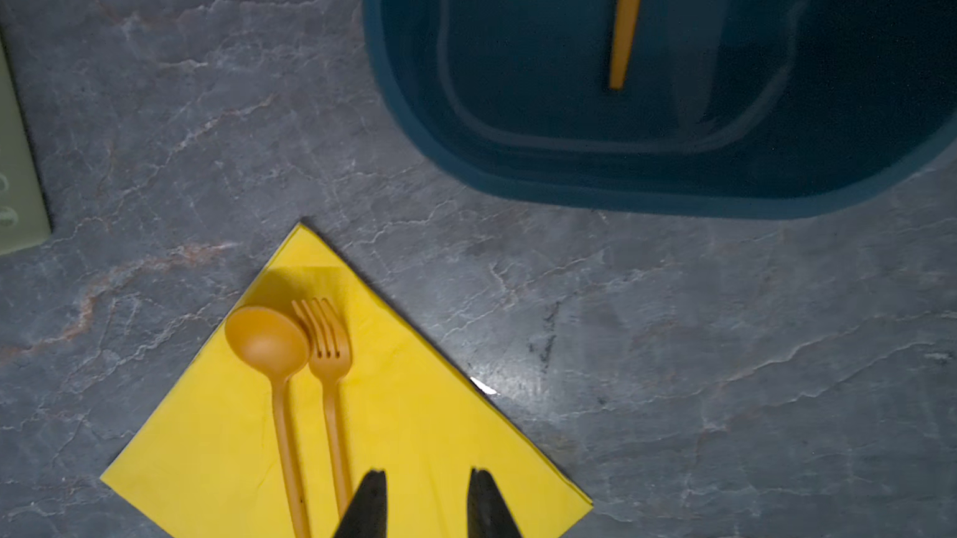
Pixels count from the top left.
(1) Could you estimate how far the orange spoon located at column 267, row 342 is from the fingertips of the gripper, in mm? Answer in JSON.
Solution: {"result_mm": 134}
